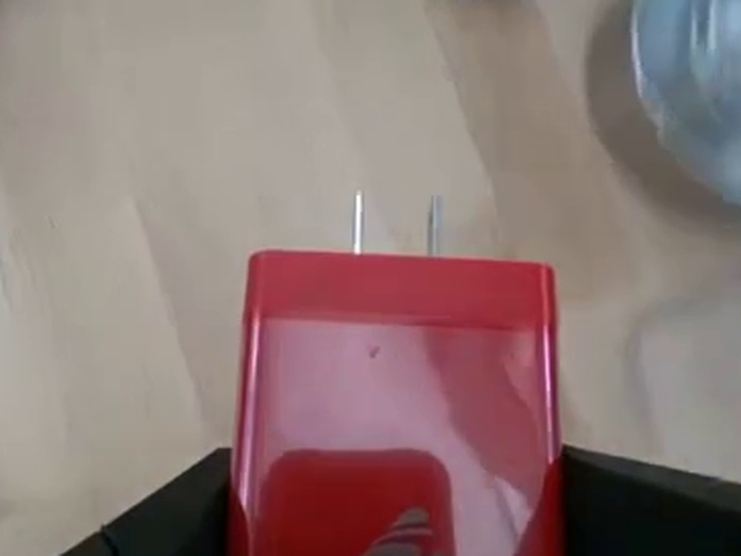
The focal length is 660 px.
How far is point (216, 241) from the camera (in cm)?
26.2
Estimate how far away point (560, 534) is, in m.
0.09
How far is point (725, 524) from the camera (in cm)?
6.3
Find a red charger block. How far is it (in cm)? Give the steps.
Location: (397, 510)
Edges: (234, 453), (559, 467)
Apparent size = √((559 − 234)² + (467 − 453)²) = 325 px
Physical size ≈ 4.4 cm
Depth = focal length × physical size ÷ apparent size = 660 × 4.4 ÷ 325 = 8.9 cm
